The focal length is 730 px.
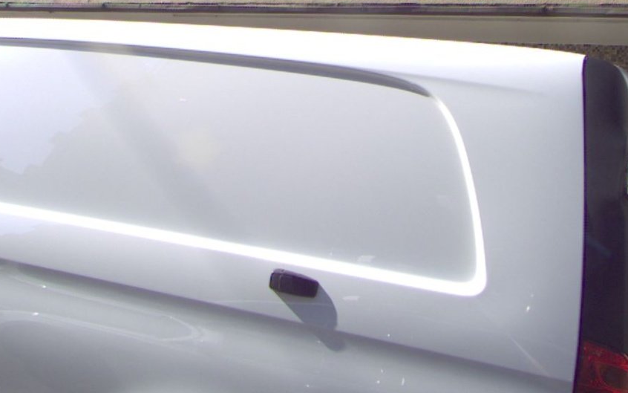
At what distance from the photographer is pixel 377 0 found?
833 cm

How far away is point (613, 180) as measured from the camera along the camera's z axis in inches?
52.2

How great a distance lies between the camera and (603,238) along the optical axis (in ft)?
4.95

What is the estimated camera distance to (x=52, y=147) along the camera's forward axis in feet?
7.41

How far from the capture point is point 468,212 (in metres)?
1.61

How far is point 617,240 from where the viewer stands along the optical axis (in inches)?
59.7

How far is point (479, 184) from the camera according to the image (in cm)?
169
